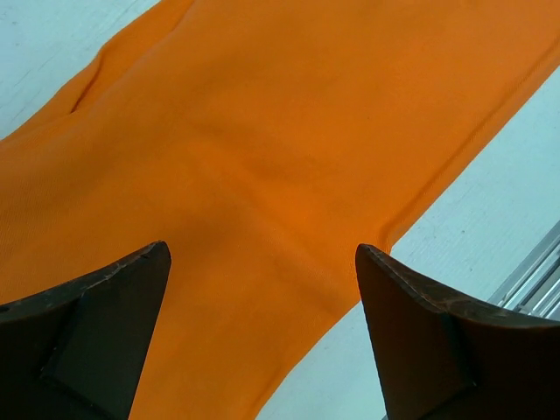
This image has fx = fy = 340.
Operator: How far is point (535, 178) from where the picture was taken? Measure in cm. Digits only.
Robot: 31.3
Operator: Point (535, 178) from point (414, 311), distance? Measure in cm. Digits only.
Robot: 31.0
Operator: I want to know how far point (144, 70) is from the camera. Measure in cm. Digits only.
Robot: 23.8
